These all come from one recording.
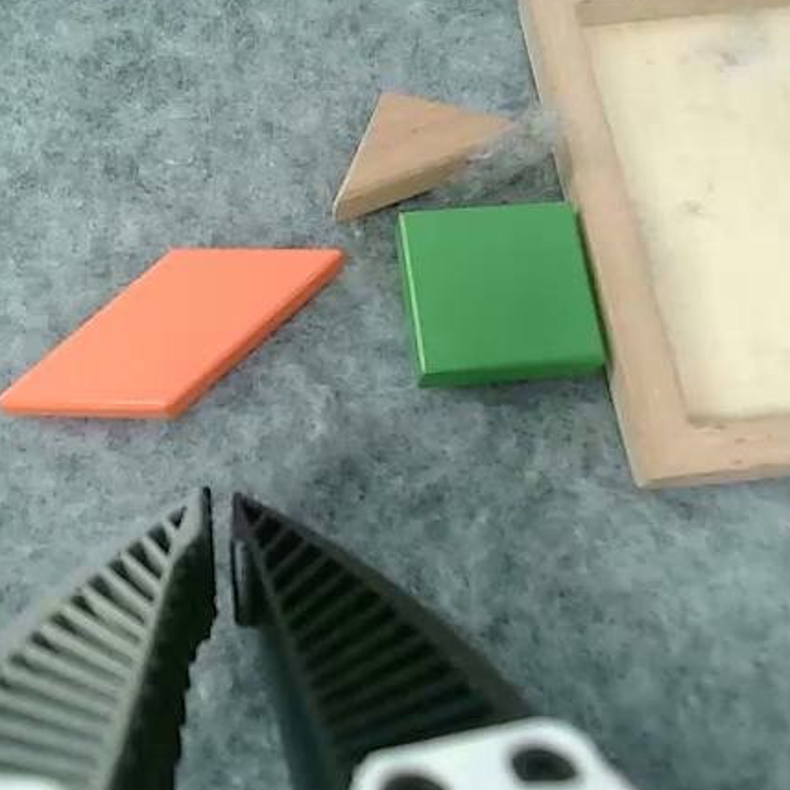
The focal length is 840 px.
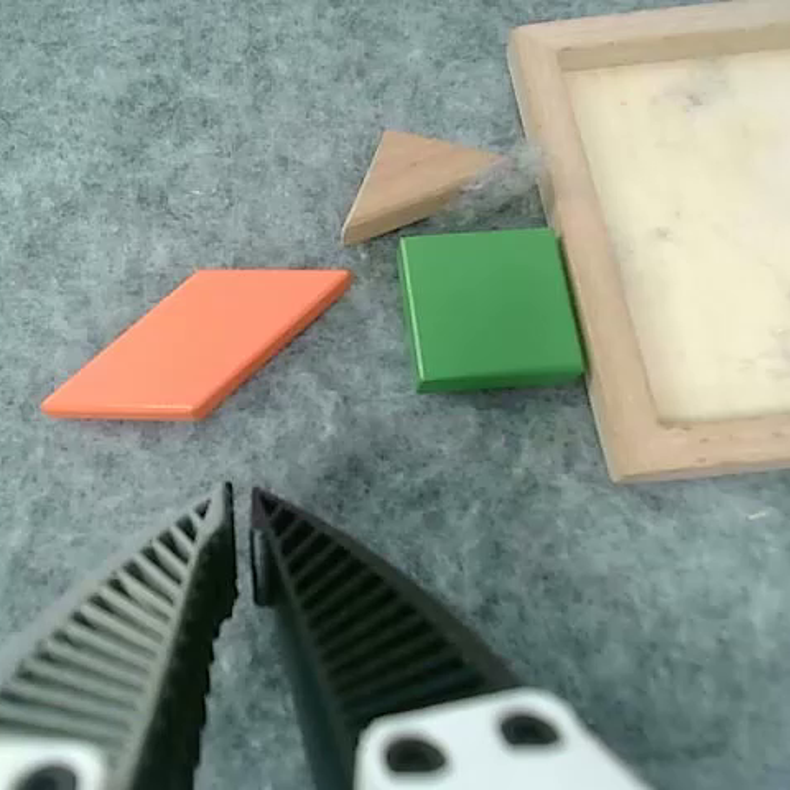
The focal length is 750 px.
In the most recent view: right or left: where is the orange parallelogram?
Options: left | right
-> left
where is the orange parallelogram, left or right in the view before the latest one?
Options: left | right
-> left
